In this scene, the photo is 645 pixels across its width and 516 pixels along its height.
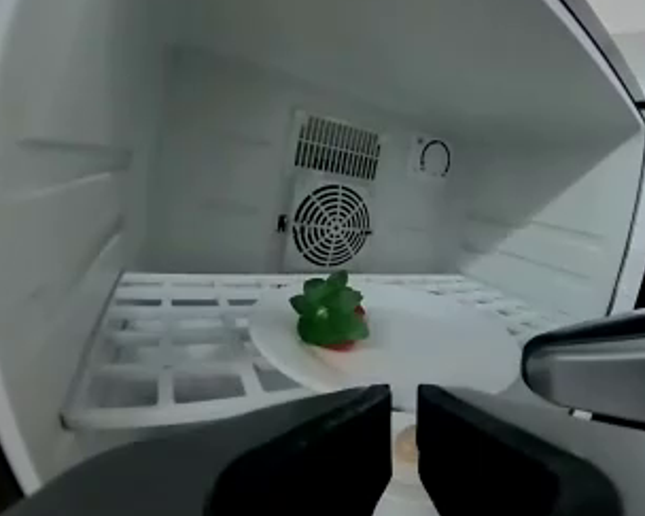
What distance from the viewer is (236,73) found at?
237 mm

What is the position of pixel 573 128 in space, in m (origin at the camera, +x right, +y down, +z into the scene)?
(0.214, -0.114, 0.209)

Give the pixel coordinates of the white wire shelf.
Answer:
(172, 353)

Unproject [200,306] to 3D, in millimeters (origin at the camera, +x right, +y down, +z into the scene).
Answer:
(-75, 30, 199)

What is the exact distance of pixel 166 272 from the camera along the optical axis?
26.1cm

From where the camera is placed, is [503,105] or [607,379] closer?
[607,379]

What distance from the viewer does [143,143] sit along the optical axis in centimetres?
22.1

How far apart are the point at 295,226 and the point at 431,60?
0.176 meters

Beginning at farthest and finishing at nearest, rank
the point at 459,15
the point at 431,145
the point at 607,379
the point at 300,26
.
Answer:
the point at 431,145 > the point at 300,26 > the point at 459,15 > the point at 607,379

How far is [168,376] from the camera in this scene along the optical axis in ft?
0.429

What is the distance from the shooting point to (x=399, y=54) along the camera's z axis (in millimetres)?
181

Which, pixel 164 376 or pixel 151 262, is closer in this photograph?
pixel 164 376

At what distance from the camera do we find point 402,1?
4.86 inches

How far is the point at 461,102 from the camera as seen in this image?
0.780ft

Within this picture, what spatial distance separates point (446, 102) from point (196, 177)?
0.218 m

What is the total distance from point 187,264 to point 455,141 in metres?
0.307

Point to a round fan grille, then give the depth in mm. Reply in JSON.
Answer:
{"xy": [334, 221], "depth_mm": 298}

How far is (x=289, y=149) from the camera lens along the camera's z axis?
27.3cm

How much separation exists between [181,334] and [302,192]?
16.3 centimetres

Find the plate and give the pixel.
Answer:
(438, 330)
